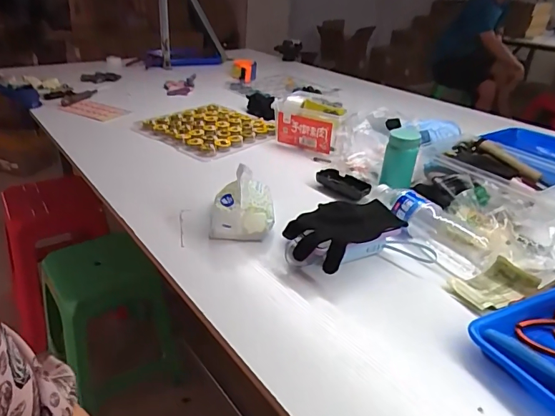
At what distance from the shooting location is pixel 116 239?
116.1 cm

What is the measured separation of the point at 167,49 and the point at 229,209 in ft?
4.25

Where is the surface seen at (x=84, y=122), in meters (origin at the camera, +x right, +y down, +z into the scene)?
(-0.548, -0.243, 1.158)

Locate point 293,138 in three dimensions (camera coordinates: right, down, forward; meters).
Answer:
(0.039, -0.176, 1.072)

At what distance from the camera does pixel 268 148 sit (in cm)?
107.3

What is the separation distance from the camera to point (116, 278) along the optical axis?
107.1 centimetres

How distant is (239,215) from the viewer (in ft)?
2.20

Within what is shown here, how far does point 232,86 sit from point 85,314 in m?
0.92

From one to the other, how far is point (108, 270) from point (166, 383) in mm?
350

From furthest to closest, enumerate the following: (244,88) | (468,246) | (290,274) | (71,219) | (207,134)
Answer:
(244,88), (71,219), (207,134), (468,246), (290,274)

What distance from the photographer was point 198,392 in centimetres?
113.2

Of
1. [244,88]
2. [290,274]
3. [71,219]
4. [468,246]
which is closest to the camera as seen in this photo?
[290,274]

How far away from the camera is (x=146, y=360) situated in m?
1.13

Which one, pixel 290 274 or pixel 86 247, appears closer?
pixel 290 274

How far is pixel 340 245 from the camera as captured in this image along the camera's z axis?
612 millimetres

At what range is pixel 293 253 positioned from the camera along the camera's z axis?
0.62 metres

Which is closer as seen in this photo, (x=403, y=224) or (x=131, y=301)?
(x=403, y=224)

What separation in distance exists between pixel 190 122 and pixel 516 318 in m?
0.86

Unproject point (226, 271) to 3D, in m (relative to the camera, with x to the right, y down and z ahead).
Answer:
(-0.077, 0.096, 0.629)

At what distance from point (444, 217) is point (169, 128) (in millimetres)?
676

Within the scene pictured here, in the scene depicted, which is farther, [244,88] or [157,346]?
[244,88]

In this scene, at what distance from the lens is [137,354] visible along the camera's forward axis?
113.3cm

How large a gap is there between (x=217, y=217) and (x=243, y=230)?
47 mm
